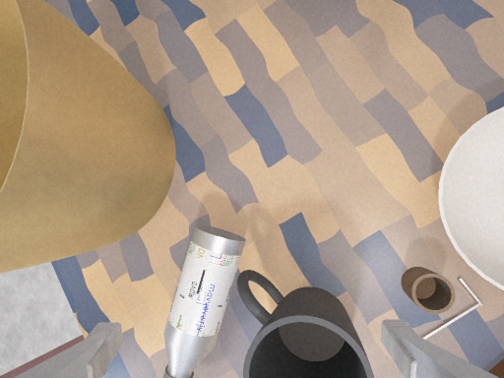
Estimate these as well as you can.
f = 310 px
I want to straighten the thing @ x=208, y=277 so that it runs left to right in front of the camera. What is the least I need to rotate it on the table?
73°.
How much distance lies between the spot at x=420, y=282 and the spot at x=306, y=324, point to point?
0.12 m.
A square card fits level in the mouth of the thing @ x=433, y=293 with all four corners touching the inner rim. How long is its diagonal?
0.03 m.
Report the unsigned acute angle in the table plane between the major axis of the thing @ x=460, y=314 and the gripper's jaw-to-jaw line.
35°.
